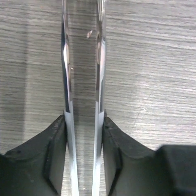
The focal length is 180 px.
Compute the depth difference, the point at (x=173, y=84) minus the point at (x=49, y=176). A rough figure will do. -> Approx. 7 cm.
For this image, determine the depth of the bench @ (x=179, y=81). A rough figure will do. -> Approx. 15 cm.
Is the point at (x=40, y=91) out past 9 cm from the camera? -> Yes.
